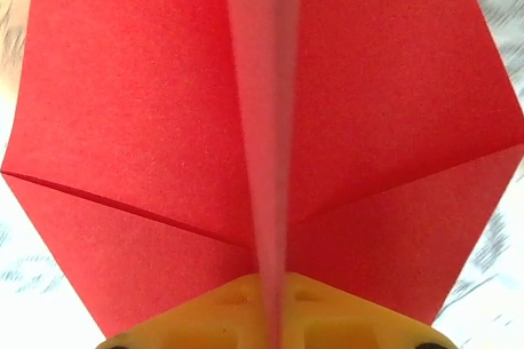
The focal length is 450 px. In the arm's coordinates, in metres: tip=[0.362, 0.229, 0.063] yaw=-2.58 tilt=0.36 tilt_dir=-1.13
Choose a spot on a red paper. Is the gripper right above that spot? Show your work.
Red paper: pixel (148, 80)
Going straight down, the gripper lands at: (264, 242)
Error right in the picture ≈ -0.031 m
Error up in the picture ≈ 0.046 m
Picture right, in the arm's axes = (cos(yaw), sin(yaw)) = (cos(-2.58), sin(-2.58)) = (-0.846, -0.533)
Picture up, in the arm's axes = (-sin(yaw), cos(yaw)) = (0.533, -0.846)
Move = error right · picture right + error up · picture up = -0.031 · (-0.846, -0.533) + 0.046 · (0.533, -0.846) = (0.051, -0.022) m
Target = tip + move = (0.362, 0.229) + (0.051, -0.022) = (0.413, 0.207) m
Length of the move = √(0.051² + (-0.022)²) = 0.056 m
Lined up (within 0.02 m)? 0.056 ≥ 0.02, so no
